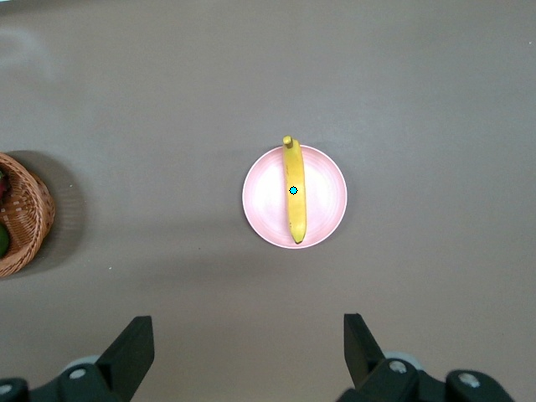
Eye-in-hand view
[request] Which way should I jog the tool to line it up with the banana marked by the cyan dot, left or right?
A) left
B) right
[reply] B
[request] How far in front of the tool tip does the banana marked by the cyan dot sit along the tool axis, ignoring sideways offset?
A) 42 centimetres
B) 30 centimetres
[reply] A
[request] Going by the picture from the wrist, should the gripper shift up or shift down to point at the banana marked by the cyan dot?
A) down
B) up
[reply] B
